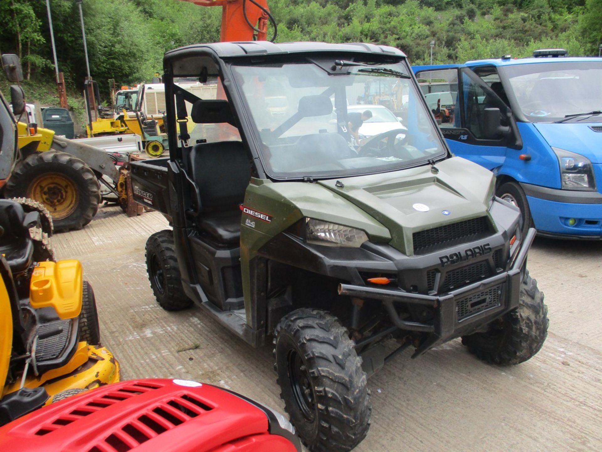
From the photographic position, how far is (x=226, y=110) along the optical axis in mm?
3688

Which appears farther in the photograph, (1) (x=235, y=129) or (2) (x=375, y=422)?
(1) (x=235, y=129)

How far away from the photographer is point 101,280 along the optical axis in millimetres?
5688

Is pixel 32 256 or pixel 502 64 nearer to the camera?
pixel 32 256

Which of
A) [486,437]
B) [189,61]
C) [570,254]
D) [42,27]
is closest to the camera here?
[486,437]

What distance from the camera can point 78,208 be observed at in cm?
778

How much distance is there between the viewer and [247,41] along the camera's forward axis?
3326 mm

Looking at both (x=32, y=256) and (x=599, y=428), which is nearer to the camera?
(x=599, y=428)

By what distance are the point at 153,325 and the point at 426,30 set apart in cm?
5882

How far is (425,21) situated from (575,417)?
6664cm

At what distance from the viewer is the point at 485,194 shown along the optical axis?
301 cm

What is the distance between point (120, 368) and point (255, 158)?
199 cm

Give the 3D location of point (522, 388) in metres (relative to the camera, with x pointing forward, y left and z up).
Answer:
(3.34, -1.43, -1.04)

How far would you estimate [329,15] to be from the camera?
2623 inches

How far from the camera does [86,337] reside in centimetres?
366

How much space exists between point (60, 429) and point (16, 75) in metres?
4.03

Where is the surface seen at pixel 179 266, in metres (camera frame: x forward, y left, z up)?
(4.14, 0.97, -0.32)

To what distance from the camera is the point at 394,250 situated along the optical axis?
2.56 m

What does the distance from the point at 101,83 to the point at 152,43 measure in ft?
30.9

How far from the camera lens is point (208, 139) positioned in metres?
4.15

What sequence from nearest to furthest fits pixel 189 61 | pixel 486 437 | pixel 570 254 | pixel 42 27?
pixel 486 437 < pixel 189 61 < pixel 570 254 < pixel 42 27

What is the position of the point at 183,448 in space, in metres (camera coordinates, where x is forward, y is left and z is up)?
(1.40, 0.32, -0.60)

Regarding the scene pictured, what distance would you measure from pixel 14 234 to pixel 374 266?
234 centimetres
